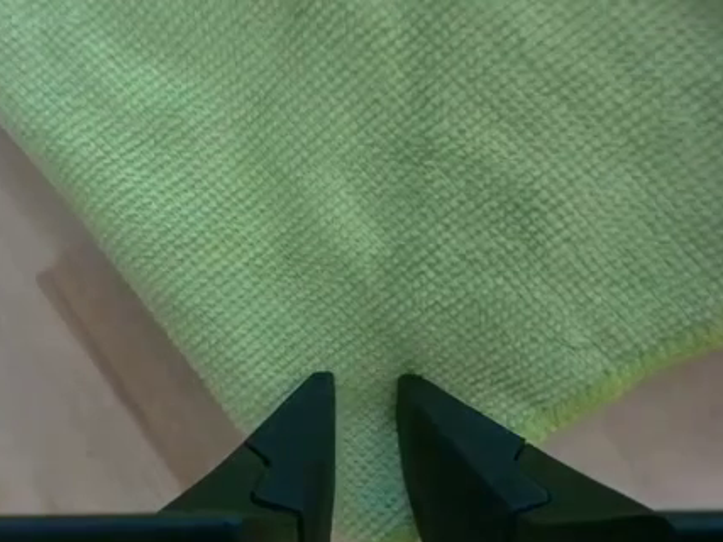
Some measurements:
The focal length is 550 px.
Would the gripper have to move left or right to meet the green towel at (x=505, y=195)?
[A] right
[B] left
A
Need depth of the green towel from the camera.
[A] 100 millimetres
[B] 163 millimetres
A
